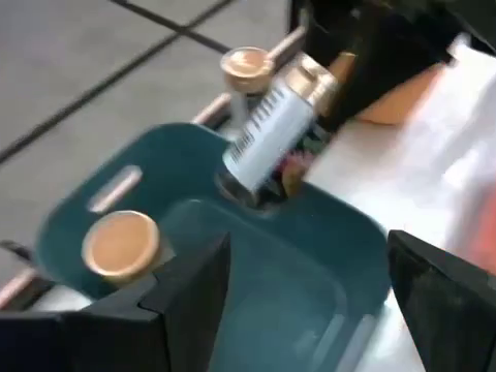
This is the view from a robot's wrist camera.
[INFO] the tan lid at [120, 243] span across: 2.4 inches
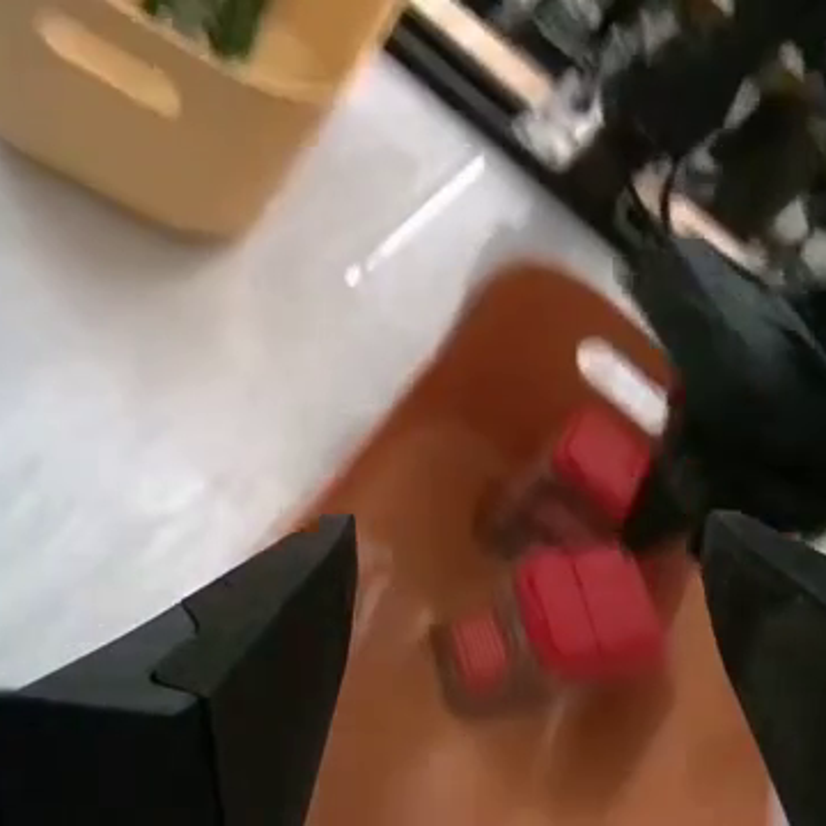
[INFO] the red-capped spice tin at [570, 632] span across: 2.1 inches
